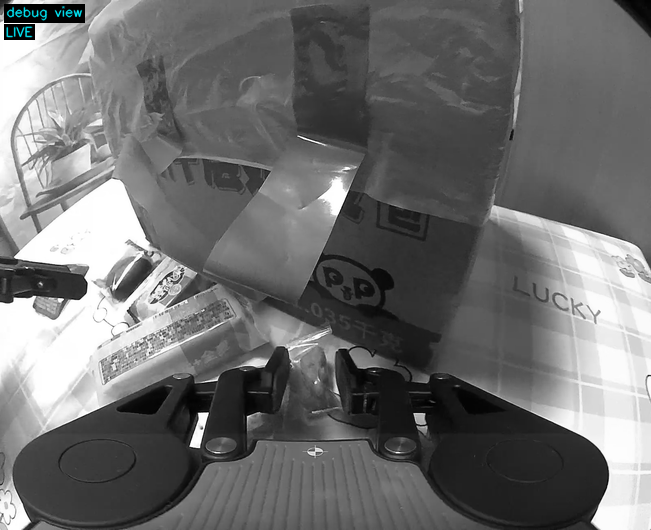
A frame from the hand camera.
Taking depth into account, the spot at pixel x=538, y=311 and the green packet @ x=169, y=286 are 29.6 cm apart.
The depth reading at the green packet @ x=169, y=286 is 22.1 cm.
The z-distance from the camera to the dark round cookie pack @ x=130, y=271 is 22.8 cm.
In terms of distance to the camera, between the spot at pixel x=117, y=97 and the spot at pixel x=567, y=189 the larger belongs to the spot at pixel x=567, y=189.
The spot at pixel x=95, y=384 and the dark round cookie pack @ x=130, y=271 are 10.7 cm apart.
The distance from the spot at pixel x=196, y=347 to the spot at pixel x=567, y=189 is 54.9 cm.
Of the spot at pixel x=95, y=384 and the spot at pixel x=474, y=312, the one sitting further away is the spot at pixel x=474, y=312.
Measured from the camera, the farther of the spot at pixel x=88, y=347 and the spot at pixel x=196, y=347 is the spot at pixel x=88, y=347.
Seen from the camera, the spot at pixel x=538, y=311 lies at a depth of 19.8 cm.
